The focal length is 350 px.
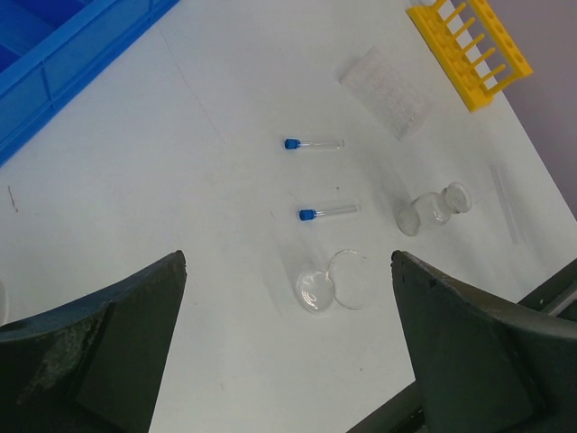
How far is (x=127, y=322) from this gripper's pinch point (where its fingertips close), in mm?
69

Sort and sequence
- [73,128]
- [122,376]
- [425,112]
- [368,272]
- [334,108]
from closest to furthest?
[122,376]
[73,128]
[368,272]
[334,108]
[425,112]

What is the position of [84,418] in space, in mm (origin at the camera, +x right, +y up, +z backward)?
(-47, -45, -78)

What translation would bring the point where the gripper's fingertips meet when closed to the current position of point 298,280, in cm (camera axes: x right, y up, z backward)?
(1.0, -4.9, -23.9)

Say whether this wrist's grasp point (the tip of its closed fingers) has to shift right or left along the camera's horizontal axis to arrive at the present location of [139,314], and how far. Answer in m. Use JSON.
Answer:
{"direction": "left", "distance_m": 0.044}

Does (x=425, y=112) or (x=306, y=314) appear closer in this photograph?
(x=306, y=314)

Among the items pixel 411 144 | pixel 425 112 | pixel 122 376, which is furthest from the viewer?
pixel 425 112

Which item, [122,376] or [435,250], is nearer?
[122,376]

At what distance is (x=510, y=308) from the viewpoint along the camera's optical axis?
3.38 inches

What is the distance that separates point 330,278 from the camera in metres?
0.406

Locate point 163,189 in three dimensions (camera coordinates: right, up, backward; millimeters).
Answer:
(-130, 30, -356)

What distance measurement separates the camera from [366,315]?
412mm

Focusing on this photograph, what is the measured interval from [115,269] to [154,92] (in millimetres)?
200

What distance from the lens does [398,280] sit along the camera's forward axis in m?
0.138

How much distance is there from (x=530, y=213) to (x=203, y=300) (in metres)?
0.603

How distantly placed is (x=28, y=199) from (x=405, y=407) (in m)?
0.435

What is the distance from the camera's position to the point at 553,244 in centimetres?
63.2

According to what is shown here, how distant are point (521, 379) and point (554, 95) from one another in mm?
878

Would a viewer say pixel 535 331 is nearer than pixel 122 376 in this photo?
Yes

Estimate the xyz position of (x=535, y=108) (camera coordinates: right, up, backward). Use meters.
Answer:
(0.530, 0.239, -0.756)

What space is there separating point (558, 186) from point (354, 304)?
64.1 centimetres

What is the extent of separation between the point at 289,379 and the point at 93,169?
0.279 metres

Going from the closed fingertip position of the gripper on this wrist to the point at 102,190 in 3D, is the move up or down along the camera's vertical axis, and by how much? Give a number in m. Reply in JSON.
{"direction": "up", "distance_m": 0.044}

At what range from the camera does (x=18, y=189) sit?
0.300m

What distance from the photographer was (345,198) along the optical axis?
0.457 m

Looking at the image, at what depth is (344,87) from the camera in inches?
20.82

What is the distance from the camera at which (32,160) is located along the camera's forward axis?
0.313 m
